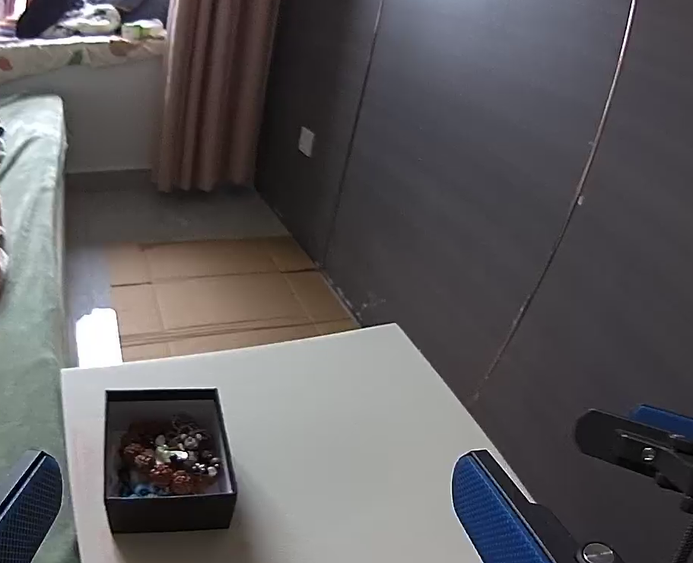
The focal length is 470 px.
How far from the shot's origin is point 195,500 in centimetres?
30.1

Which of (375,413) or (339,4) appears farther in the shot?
(339,4)

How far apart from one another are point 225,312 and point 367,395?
821 millimetres

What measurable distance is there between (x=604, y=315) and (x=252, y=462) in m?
0.609

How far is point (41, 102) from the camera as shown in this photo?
3.976 ft

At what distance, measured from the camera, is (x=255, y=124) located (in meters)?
1.765

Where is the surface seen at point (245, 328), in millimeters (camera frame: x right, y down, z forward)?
(-268, 124, 1218)

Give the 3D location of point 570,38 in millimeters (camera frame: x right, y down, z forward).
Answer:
(415, -424, 678)

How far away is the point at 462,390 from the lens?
1.005 metres

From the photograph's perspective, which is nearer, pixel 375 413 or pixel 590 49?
pixel 375 413

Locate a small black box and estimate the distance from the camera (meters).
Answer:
(170,460), 0.338 meters

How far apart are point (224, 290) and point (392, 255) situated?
505mm

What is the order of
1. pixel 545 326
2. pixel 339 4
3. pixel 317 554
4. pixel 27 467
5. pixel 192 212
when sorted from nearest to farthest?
pixel 27 467 → pixel 317 554 → pixel 545 326 → pixel 339 4 → pixel 192 212

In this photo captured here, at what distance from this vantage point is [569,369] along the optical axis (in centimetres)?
76.3

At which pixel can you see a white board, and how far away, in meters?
[327, 474], 0.414 meters

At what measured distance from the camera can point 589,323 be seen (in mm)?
725

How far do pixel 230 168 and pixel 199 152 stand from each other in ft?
0.559

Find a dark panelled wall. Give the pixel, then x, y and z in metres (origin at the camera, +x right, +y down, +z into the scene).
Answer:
(556, 130), at (0.383, -0.268, 0.748)

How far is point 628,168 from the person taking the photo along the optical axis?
0.636m

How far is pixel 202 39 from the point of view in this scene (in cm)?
143.7
